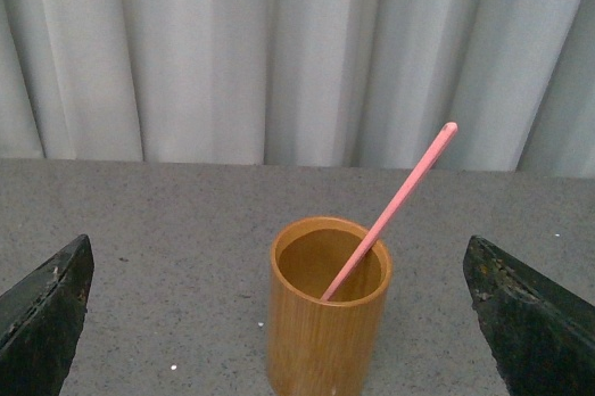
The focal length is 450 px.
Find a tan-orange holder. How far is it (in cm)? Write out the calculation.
Pixel: (329, 314)
Endpoints: (269, 313), (381, 316)
Size in pixels = sqrt((381 - 269)^2 + (316 - 313)^2) = 112 px
Real size: about 7.5 cm
Distance from the camera = focal length * real size / size in pixels = 450 * 7.5 / 112 = 30.1 cm
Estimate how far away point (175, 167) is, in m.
0.628
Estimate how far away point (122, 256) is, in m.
0.485
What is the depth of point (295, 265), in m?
0.343
